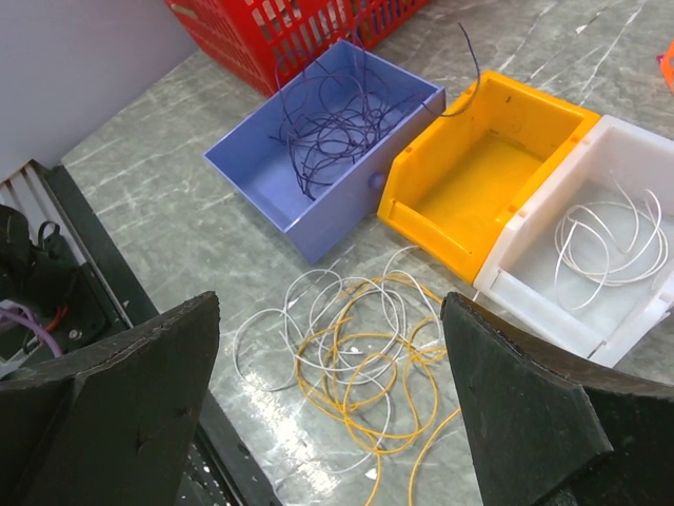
Can you tell how far point (550, 376) is from the camera? (in centimeters)
about 7.4 centimetres
Which sits further from the lens, point (301, 152) or point (578, 286)?
point (301, 152)
Is it the case that point (157, 357) is closer to the camera than point (417, 185)? Yes or no?
yes
Checking: how far is point (140, 197) from my camera right now? (in centimeters)
about 57.8 centimetres
How far apart, point to point, are point (157, 357) and point (550, 376)? (in centimeters)
about 8.6 centimetres
Say the depth of point (351, 461). (in centimeters)
about 35.4 centimetres
